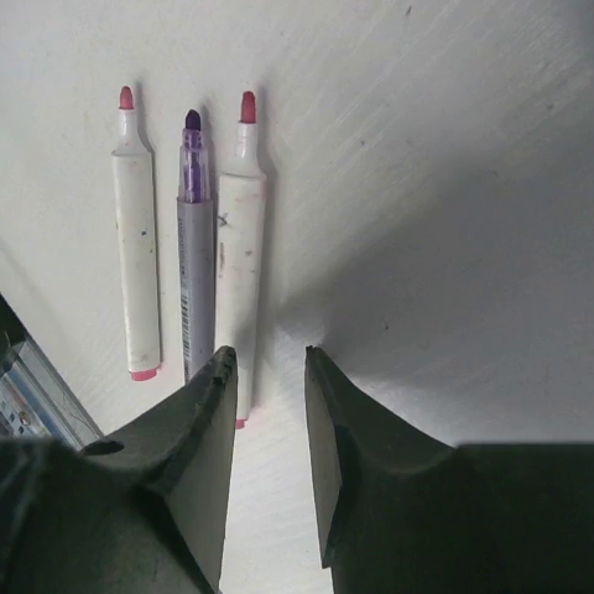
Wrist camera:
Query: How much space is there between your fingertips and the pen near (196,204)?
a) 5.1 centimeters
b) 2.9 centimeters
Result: a)
